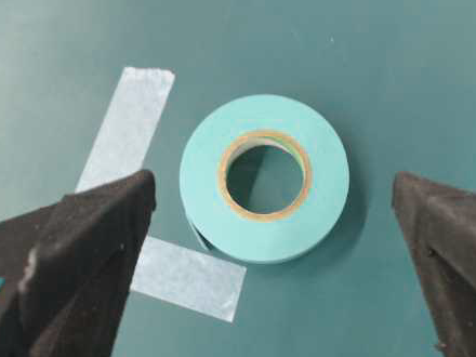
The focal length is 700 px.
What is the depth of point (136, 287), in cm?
22.7
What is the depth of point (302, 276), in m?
0.226
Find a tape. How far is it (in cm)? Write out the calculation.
Position in the image: (251, 121)
Edge pixels: (180, 179), (348, 179)
Apparent size = 348 − 180 = 168 px
Physical size ≈ 5.3 cm
Distance from the camera = focal length × physical size ÷ apparent size = 700 × 5.3 ÷ 168 = 22.1 cm
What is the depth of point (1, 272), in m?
0.091
